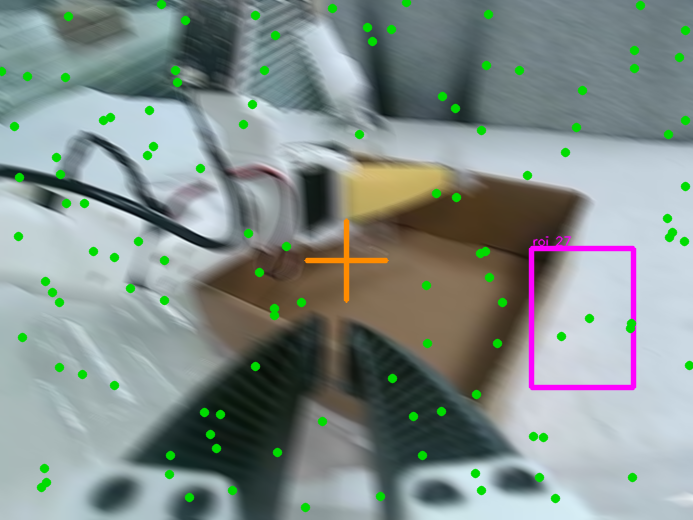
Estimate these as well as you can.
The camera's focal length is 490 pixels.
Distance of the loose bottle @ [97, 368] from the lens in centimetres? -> 28.2 centimetres
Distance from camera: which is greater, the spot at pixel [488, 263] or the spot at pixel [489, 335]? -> the spot at pixel [488, 263]
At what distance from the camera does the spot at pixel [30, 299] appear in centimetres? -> 33.4 centimetres
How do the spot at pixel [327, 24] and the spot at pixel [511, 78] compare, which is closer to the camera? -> the spot at pixel [327, 24]
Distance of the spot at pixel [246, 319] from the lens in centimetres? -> 23.1 centimetres
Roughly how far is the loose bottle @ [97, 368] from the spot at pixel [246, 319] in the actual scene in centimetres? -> 11.4 centimetres
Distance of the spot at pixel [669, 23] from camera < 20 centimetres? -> no
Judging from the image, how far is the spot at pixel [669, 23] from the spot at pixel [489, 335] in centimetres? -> 27.2 centimetres
